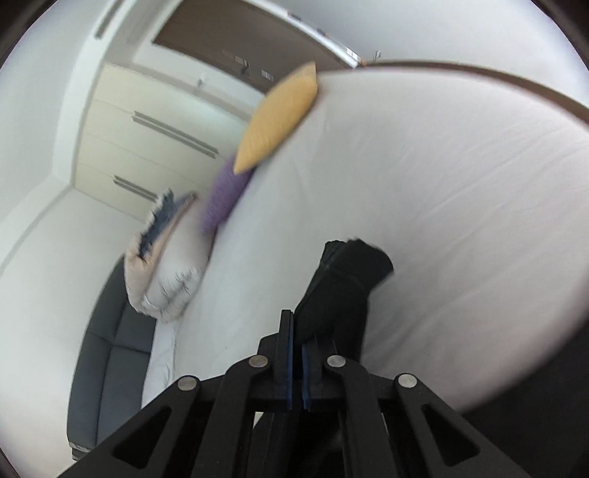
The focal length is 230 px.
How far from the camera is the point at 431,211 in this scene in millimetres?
181

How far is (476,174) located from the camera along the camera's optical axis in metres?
0.15

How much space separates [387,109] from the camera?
29.8cm

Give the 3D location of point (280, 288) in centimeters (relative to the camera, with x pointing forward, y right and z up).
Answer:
(36.7, -2.2, -7.9)

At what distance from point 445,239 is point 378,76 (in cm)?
38.6

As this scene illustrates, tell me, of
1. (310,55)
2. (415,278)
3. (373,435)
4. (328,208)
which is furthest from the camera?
(310,55)

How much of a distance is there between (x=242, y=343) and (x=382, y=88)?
544mm

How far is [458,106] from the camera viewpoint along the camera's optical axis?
0.584 feet

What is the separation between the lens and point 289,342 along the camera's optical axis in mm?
91

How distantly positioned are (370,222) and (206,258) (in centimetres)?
94.4

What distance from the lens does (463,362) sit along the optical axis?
106 mm

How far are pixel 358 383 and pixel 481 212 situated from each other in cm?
15.9

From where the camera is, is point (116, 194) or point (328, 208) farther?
point (116, 194)

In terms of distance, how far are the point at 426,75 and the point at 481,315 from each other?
32.6 centimetres

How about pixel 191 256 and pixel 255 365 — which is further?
pixel 191 256

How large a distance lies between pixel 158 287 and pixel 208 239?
371 millimetres

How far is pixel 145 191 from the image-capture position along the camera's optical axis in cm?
242.9

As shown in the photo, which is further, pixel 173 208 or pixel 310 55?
pixel 310 55

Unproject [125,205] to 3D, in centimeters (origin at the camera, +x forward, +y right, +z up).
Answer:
(243.6, -219.1, 48.2)

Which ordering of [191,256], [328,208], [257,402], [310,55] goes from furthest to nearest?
1. [310,55]
2. [191,256]
3. [328,208]
4. [257,402]

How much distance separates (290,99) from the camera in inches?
24.87

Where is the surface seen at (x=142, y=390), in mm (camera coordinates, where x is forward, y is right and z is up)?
(1133, -1090, -1056)

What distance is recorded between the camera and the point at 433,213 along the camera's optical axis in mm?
179
